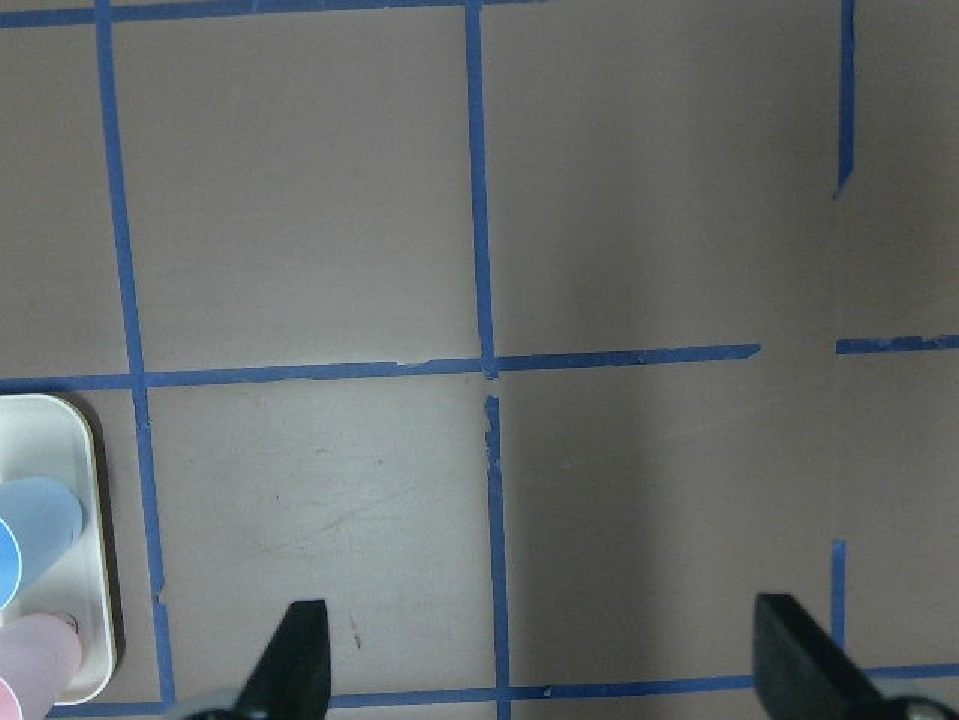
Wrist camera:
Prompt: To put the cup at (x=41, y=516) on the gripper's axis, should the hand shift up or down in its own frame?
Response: Down.

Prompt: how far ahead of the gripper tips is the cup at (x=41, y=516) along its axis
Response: 26 cm.

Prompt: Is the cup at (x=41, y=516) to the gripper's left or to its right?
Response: Left.

